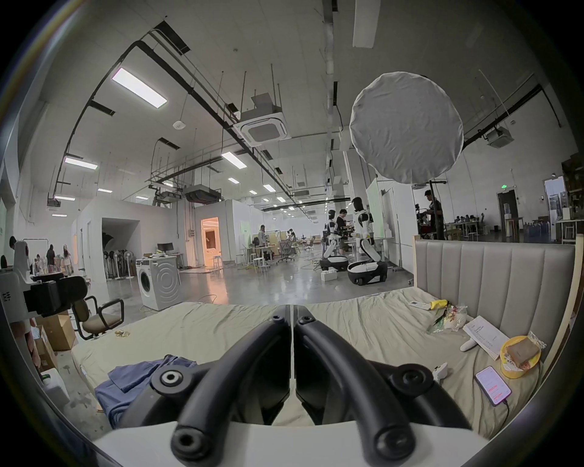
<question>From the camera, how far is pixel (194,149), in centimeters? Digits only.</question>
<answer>593.3</answer>
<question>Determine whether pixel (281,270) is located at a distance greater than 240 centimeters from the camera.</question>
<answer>Yes</answer>
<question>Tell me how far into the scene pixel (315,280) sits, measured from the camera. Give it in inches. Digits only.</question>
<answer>143.6</answer>
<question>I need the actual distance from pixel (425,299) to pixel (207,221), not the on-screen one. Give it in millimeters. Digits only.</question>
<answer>8293</answer>
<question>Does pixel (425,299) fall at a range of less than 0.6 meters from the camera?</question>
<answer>No</answer>
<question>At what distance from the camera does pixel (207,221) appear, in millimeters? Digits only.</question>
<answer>7481</answer>
